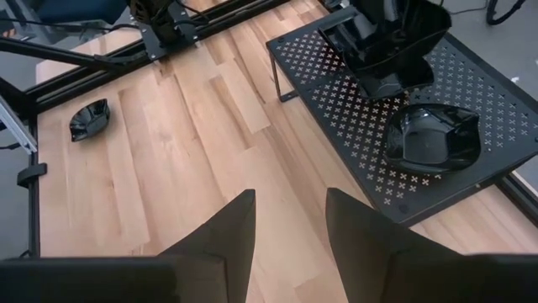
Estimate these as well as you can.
The true width of the rounded plate is 9.3 centimetres.
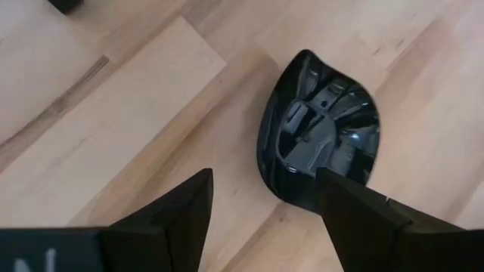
The true width of the glossy black teardrop-shaped mini plate is 7.7 centimetres.
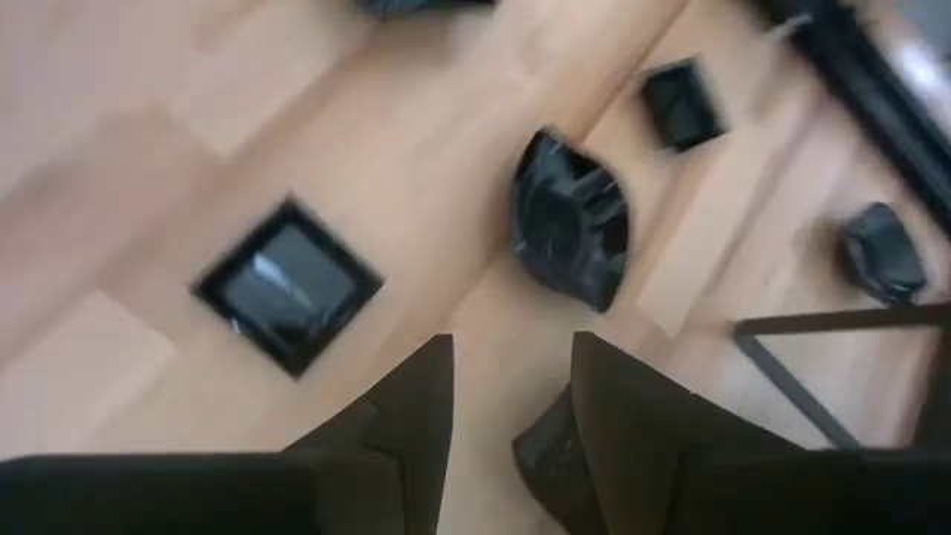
The true width of the square plate is 6.2 centimetres.
